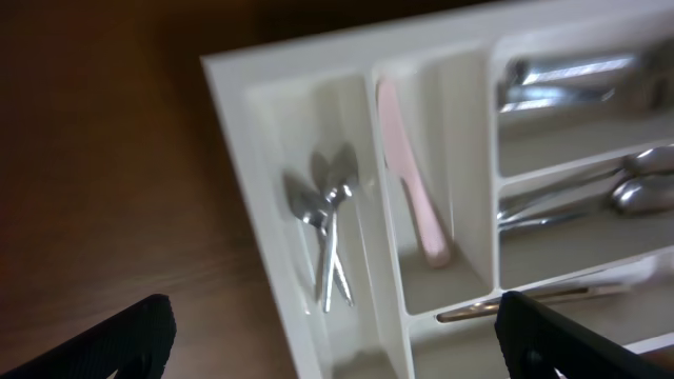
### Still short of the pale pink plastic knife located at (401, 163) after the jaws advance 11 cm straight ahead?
yes

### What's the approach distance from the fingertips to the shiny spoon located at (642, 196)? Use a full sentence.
Only counting the approach direction, the shiny spoon located at (642, 196) is forward of the fingertip plane by 20.4 cm.

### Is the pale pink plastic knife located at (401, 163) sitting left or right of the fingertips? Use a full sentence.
Compared with the jaws, the pale pink plastic knife located at (401, 163) is off to the right.

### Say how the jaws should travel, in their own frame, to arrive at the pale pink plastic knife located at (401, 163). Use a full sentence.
Measured from the fingertips in the tool frame, the pale pink plastic knife located at (401, 163) lies 5.2 cm right, 3.2 cm down and 19.1 cm forward.

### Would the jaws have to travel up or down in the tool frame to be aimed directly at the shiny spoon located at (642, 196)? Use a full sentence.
In the end effector's frame, pointing straight at the shiny spoon located at (642, 196) requires the gripper to move down.

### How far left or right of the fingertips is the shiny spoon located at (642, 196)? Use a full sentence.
The arm's lateral step to align the jaws with the shiny spoon located at (642, 196) is 27.8 cm right.

